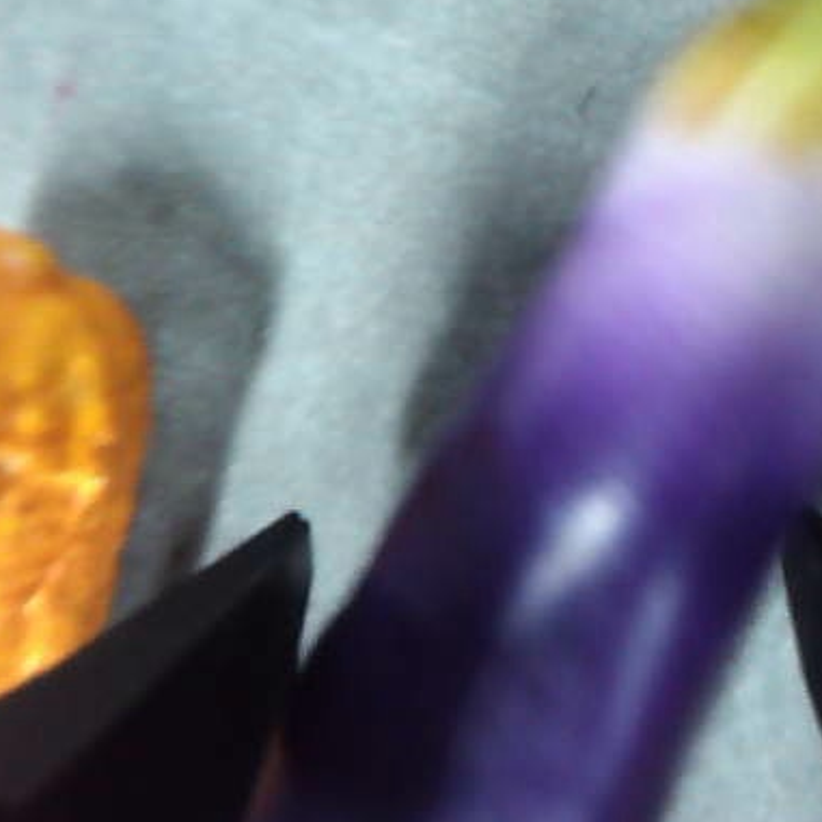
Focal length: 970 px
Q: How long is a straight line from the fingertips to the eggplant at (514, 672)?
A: Approximately 3.6 centimeters.
